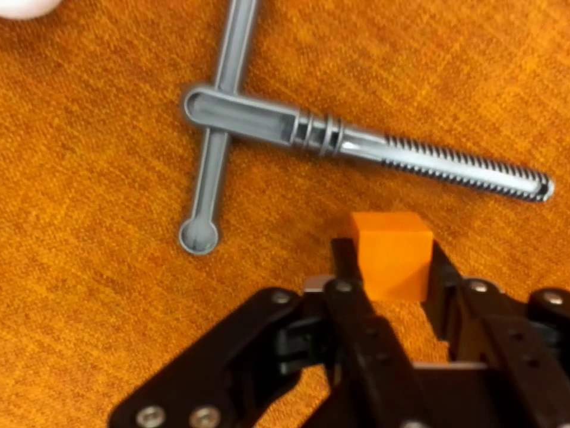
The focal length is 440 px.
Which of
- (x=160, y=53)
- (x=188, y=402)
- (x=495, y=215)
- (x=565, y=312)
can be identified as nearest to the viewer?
(x=188, y=402)

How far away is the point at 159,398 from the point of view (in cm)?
8.6

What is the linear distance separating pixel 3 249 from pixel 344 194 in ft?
0.448

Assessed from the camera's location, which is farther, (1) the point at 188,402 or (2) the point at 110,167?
(2) the point at 110,167

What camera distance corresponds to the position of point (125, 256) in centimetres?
18.1

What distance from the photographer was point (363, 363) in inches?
3.43

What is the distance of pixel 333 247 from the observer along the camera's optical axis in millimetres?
157

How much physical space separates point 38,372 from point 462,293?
0.177 meters

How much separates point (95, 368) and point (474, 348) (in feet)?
0.521

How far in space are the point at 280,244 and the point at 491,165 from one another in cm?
9.1

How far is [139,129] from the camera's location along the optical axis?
168mm

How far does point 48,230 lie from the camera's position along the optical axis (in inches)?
6.96

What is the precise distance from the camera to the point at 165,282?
0.185 metres

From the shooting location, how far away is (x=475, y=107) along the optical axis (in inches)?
6.73

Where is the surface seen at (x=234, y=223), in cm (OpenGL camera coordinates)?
(-2.0, -0.4, -18.0)

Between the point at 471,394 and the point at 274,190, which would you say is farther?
the point at 274,190

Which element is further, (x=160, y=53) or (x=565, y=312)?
(x=160, y=53)

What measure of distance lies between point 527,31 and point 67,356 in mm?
230

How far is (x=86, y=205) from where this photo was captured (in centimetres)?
17.5

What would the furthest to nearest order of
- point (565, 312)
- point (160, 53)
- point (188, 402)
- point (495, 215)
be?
point (495, 215) → point (160, 53) → point (565, 312) → point (188, 402)

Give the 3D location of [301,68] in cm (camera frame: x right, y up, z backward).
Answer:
(0.6, 5.5, -16.5)

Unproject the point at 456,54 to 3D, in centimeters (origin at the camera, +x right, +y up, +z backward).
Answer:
(6.6, 6.1, -16.5)

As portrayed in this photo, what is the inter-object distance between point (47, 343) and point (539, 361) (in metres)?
0.186
